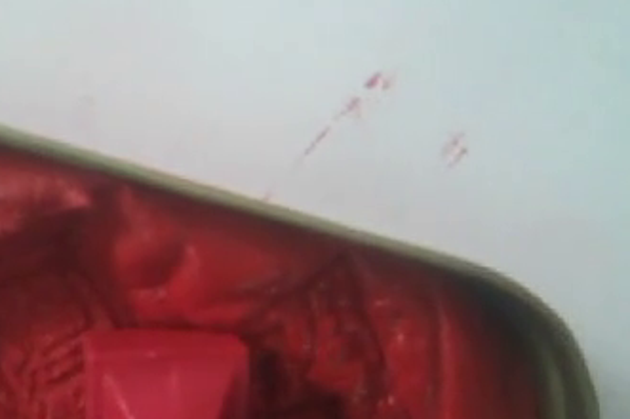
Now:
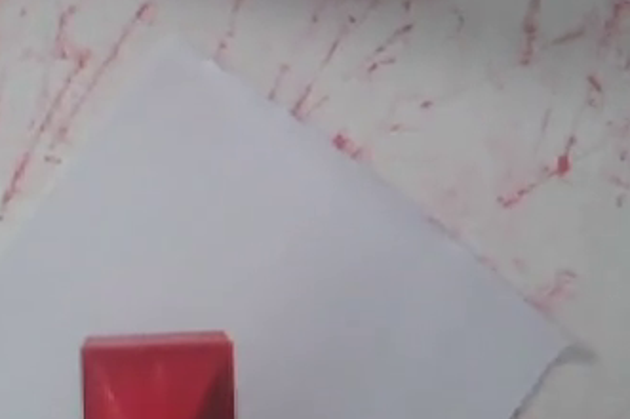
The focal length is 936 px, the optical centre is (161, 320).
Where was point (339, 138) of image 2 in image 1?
out of view
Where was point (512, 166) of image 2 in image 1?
out of view
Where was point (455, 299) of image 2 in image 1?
out of view
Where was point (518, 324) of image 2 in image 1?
out of view
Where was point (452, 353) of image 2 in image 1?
out of view
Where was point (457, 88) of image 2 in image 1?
out of view
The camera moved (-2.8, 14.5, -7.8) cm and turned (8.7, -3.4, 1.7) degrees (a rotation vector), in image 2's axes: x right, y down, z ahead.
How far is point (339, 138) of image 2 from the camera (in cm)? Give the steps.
In image 1: out of view, so can't triangulate
Depth by eye ≈ 19.1 cm
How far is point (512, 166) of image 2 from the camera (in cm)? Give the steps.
In image 1: out of view, so can't triangulate
Depth by eye ≈ 19.2 cm
